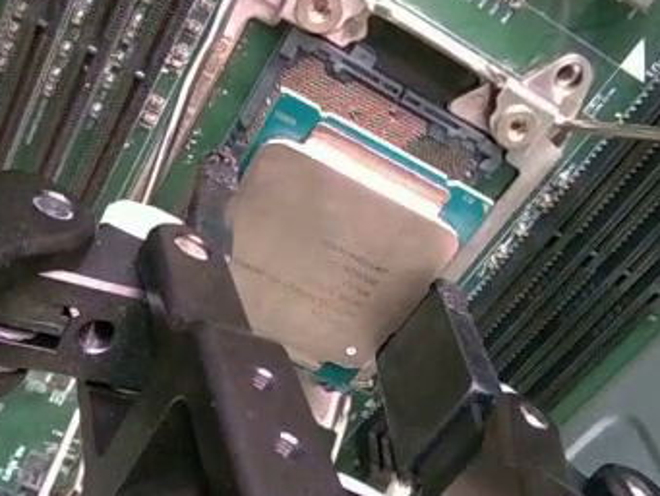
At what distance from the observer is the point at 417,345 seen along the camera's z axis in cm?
14.8

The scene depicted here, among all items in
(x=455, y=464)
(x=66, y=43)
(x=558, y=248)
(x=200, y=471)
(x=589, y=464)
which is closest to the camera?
(x=200, y=471)

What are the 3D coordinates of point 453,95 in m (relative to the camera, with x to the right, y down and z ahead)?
(0.025, -0.030, 0.160)

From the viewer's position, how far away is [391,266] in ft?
0.49

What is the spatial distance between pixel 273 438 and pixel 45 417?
0.14 m

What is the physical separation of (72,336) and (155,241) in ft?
0.06

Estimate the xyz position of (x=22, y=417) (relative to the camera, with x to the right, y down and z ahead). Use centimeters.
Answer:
(-8.4, 4.6, 19.9)

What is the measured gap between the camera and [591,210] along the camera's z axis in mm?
173

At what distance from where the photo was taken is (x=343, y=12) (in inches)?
5.73

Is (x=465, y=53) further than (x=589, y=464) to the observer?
No

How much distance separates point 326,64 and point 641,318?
10.0 centimetres

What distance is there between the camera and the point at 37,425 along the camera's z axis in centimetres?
20.1

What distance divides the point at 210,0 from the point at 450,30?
0.05 metres

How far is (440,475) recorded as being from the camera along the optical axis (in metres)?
0.12

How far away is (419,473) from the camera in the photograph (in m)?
0.13

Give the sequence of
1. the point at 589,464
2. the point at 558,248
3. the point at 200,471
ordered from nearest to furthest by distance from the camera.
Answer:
the point at 200,471, the point at 558,248, the point at 589,464

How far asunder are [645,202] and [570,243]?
1.8 centimetres

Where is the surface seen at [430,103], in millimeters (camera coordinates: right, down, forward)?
(20, -29, 159)

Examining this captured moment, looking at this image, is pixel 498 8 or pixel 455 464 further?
pixel 498 8

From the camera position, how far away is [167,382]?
0.09m

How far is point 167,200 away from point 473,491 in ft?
0.30

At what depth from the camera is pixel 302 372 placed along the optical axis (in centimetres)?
16.5

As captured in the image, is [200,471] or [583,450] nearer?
[200,471]
